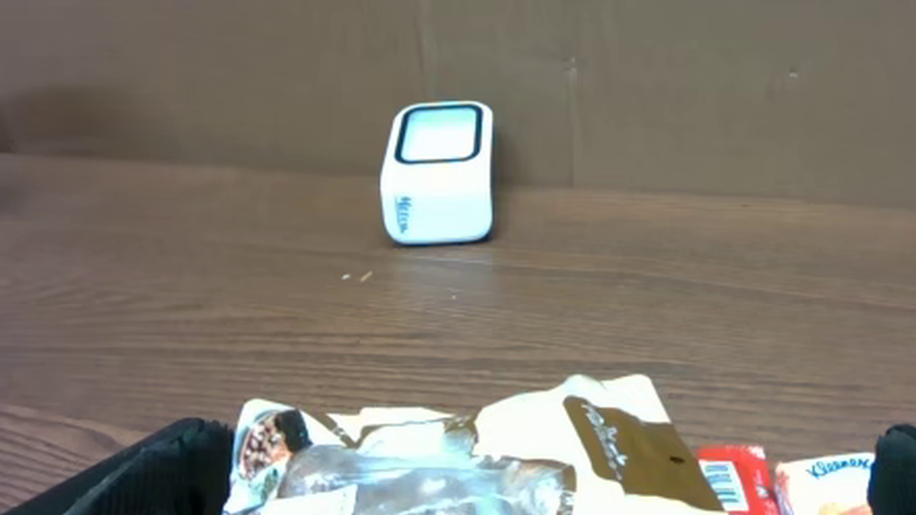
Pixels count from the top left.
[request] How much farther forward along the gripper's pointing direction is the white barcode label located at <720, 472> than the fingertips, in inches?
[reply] 6.5 inches
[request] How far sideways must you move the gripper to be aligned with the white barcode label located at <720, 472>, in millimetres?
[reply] 79 millimetres to the right
